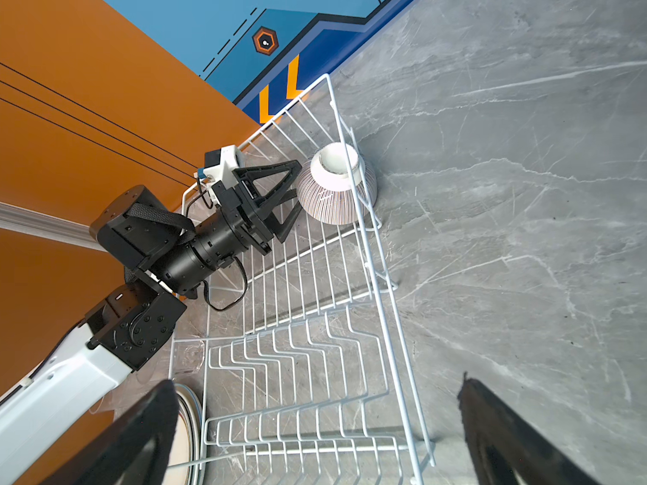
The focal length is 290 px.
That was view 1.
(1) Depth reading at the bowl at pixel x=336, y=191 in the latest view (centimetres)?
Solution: about 36.0 centimeters
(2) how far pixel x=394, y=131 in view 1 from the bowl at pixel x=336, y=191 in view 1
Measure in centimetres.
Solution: about 13.8 centimeters
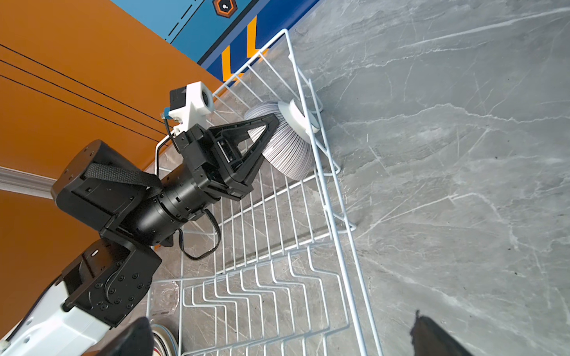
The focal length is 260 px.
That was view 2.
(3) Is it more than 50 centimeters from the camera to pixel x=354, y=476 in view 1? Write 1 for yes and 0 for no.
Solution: 0
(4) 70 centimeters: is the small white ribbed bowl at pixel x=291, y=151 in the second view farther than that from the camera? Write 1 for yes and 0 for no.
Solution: 0
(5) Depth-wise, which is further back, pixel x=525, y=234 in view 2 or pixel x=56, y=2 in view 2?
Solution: pixel x=56, y=2 in view 2
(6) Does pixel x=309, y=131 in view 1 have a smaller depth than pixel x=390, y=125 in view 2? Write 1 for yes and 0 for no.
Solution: 0
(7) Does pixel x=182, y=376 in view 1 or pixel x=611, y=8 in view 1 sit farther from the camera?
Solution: pixel x=182, y=376 in view 1
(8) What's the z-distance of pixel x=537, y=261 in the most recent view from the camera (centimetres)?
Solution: about 23.4 centimeters
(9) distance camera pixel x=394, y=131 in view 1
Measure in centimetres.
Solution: about 41.5 centimeters
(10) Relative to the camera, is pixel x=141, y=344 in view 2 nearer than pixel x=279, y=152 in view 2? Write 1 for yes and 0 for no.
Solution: 1
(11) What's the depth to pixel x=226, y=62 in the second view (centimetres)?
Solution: about 61.1 centimeters
